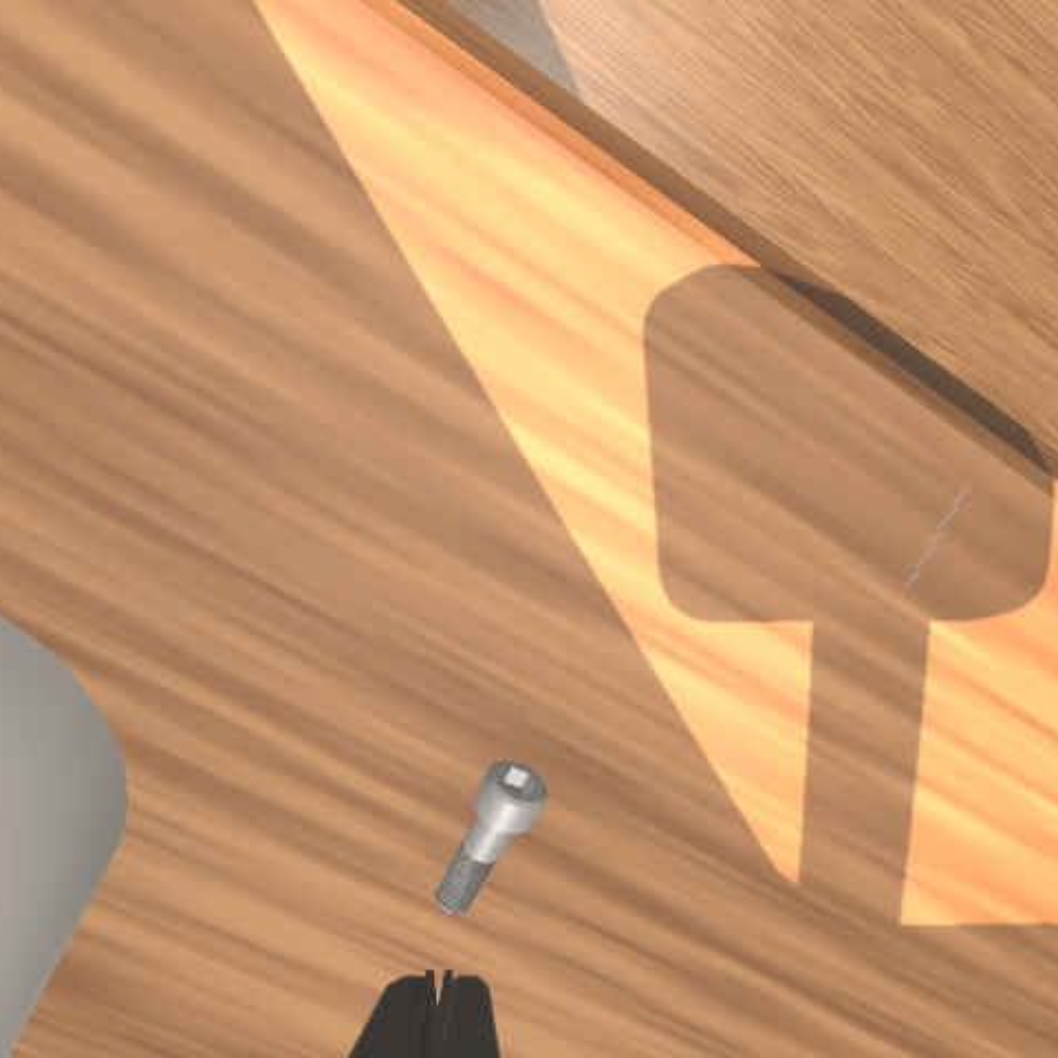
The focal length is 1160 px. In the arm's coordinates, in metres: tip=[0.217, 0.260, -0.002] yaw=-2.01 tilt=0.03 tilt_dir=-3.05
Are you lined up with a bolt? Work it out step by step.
Bolt: pixel (486, 836)
Going straight down, the gripper lands at: (507, 575)
Gap right in the picture ≈ -0.004 m
Gap up in the picture ≈ -0.039 m
Picture right, in the arm's axes = (cos(yaw), sin(yaw)) = (cos(-2.01), sin(-2.01)) = (-0.425, -0.905)
Picture up, in the arm's axes = (-sin(yaw), cos(yaw)) = (0.905, -0.425)
Move = gap right × picture right + gap up × picture up = -0.004 × (-0.425, -0.905) + (-0.039) × (0.905, -0.425) = (-0.034, 0.020) m
New position = tip + move = (0.217, 0.260) + (-0.034, 0.020) = (0.183, 0.280) m
Length of the move = √((-0.034)² + 0.020²) = 0.039 m
Lined up (within 0.02 m)? 0.039 ≥ 0.02, so no
